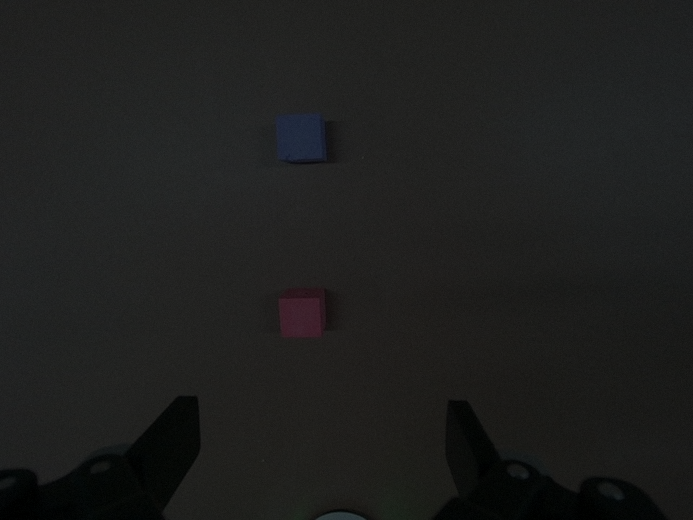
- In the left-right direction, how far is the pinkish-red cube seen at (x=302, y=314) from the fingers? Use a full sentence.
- In the left-right direction, the pinkish-red cube seen at (x=302, y=314) is displaced from the claw by 5.8 cm left.
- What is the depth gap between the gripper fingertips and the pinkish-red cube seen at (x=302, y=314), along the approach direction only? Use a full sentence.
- Only counting the approach direction, the pinkish-red cube seen at (x=302, y=314) is forward of the fingertip plane by 43.7 cm.
